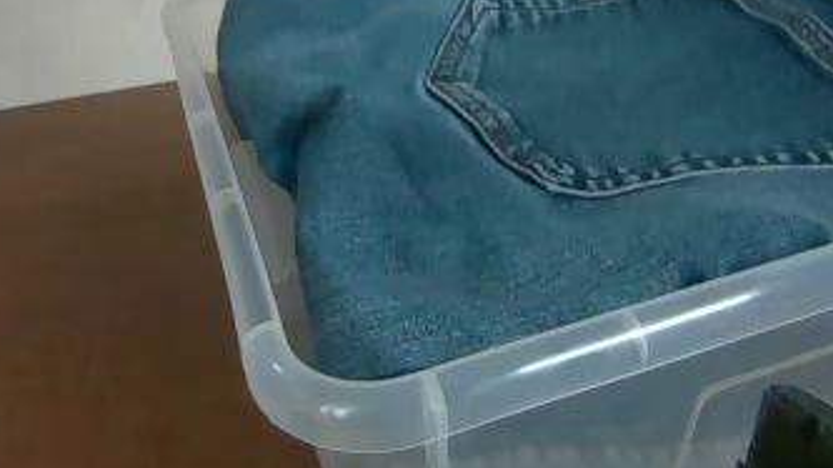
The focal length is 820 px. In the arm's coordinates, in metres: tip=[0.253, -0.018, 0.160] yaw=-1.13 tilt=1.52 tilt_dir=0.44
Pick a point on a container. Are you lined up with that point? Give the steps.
Container: at (529, 461)
Going straight down, the gripper lands: below the image
Error right in the image ≈ 0.030 m
Error up in the image ≈ 0.057 m
Image right, in the arm's axes = (cos(yaw), sin(yaw)) = (cos(-1.13), sin(-1.13)) = (0.427, -0.904)
Image up, in the arm's axes = (-sin(yaw), cos(yaw)) = (0.904, 0.427)
Move = error right × image right + error up × image up = 0.030 × (0.427, -0.904) + 0.057 × (0.904, 0.427) = (0.064, -0.003) m
New position = tip + move = (0.253, -0.018) + (0.064, -0.003) = (0.317, -0.021) m
Length of the move = √(0.064² + (-0.003)²) = 0.064 m
Lined up (within 0.02 m)? 0.064 ≥ 0.02, so no
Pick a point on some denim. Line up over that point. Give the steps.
Denim: at (574, 131)
Going straight down, the gripper lands: below the image
Error right in the image ≈ 0.068 m
Error up in the image ≈ 0.181 m
Image right, in the arm's axes = (cos(yaw), sin(yaw)) = (cos(-1.13), sin(-1.13)) = (0.427, -0.904)
Image up, in the arm's axes = (-sin(yaw), cos(yaw)) = (0.904, 0.427)
Move = error right × image right + error up × image up = 0.068 × (0.427, -0.904) + 0.181 × (0.904, 0.427) = (0.193, 0.016) m
New position = tip + move = (0.253, -0.018) + (0.193, 0.016) = (0.446, -0.002) m
Length of the move = √(0.193² + 0.016²) = 0.194 m
Lined up before moving (within 0.02 m)? 0.194 ≥ 0.02, so no
